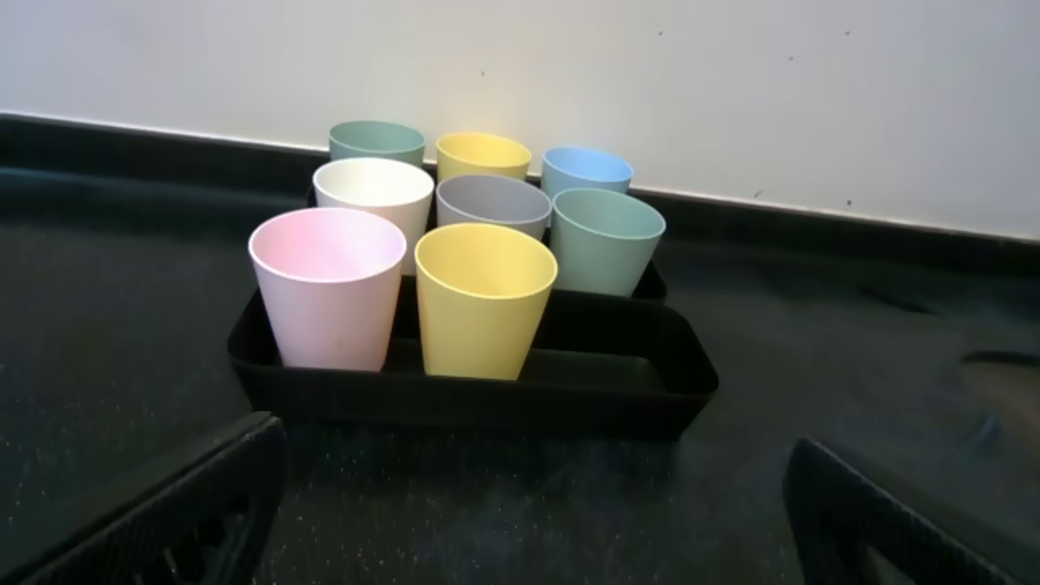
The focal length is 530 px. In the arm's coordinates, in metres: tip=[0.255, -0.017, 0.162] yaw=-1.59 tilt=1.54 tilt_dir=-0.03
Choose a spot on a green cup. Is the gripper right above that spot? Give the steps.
Green cup: pixel (619, 242)
Spot straight below the gripper: below the image
Offset right in the image: about 0.060 m
Offset up in the image: about 0.236 m
Image right, in the arm's axes = (cos(yaw), sin(yaw)) = (cos(-1.59), sin(-1.59)) = (-0.019, -1.000)
Image up, in the arm's axes = (-sin(yaw), cos(yaw)) = (1.000, -0.019)
Move = offset right * image right + offset up * image up = 0.060 * (-0.019, -1.000) + 0.236 * (1.000, -0.019) = (0.235, -0.064) m
New position = tip + move = (0.255, -0.017) + (0.235, -0.064) = (0.490, -0.081) m
Distance to move = sqrt(0.235^2 + (-0.064)^2) = 0.244 m
Lined up (within 0.02 m)? 0.244 >= 0.02, so no
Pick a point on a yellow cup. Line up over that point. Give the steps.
Yellow cup: pixel (485, 265)
Spot straight below the gripper: below the image
Offset right in the image: about -0.018 m
Offset up in the image: about 0.204 m
Image right, in the arm's axes = (cos(yaw), sin(yaw)) = (cos(-1.59), sin(-1.59)) = (-0.019, -1.000)
Image up, in the arm's axes = (-sin(yaw), cos(yaw)) = (1.000, -0.019)
Move = offset right * image right + offset up * image up = -0.018 * (-0.019, -1.000) + 0.204 * (1.000, -0.019) = (0.204, 0.014) m
New position = tip + move = (0.255, -0.017) + (0.204, 0.014) = (0.459, -0.003) m
Distance to move = sqrt(0.204^2 + 0.014^2) = 0.204 m
Already lined up (within 0.02 m)? 0.204 >= 0.02, so no
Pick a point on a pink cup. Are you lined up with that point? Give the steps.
Pink cup: pixel (327, 251)
Spot straight below the gripper: below the image
Offset right in the image: about -0.106 m
Offset up in the image: about 0.193 m
Image right, in the arm's axes = (cos(yaw), sin(yaw)) = (cos(-1.59), sin(-1.59)) = (-0.019, -1.000)
Image up, in the arm's axes = (-sin(yaw), cos(yaw)) = (1.000, -0.019)
Move = offset right * image right + offset up * image up = -0.106 * (-0.019, -1.000) + 0.193 * (1.000, -0.019) = (0.195, 0.102) m
New position = tip + move = (0.255, -0.017) + (0.195, 0.102) = (0.450, 0.085) m
Distance to move = sqrt(0.195^2 + 0.102^2) = 0.220 m
Lined up (within 0.02 m)? 0.220 >= 0.02, so no
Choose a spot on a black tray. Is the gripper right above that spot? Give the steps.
Black tray: pixel (634, 363)
Spot straight below the gripper: below the image
Offset right in the image: about 0.091 m
Offset up in the image: about 0.226 m
Image right, in the arm's axes = (cos(yaw), sin(yaw)) = (cos(-1.59), sin(-1.59)) = (-0.019, -1.000)
Image up, in the arm's axes = (-sin(yaw), cos(yaw)) = (1.000, -0.019)
Move = offset right * image right + offset up * image up = 0.091 * (-0.019, -1.000) + 0.226 * (1.000, -0.019) = (0.224, -0.095) m
New position = tip + move = (0.255, -0.017) + (0.224, -0.095) = (0.479, -0.112) m
Distance to move = sqrt(0.224^2 + (-0.095)^2) = 0.243 m
Lined up (within 0.02 m)? 0.243 >= 0.02, so no
